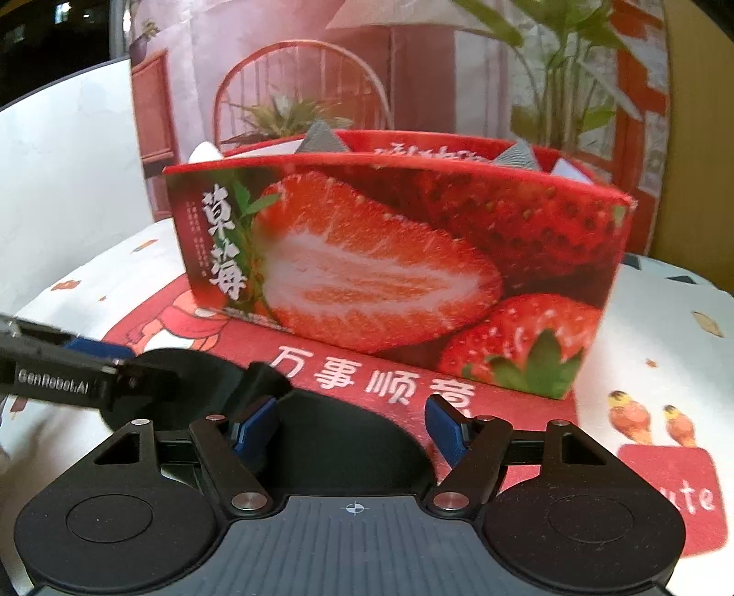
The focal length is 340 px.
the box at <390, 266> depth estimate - 19 cm
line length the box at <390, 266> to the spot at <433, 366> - 7 cm
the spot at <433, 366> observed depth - 22 cm
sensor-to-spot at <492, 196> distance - 15 cm
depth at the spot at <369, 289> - 21 cm
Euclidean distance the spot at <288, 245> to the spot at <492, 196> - 13 cm
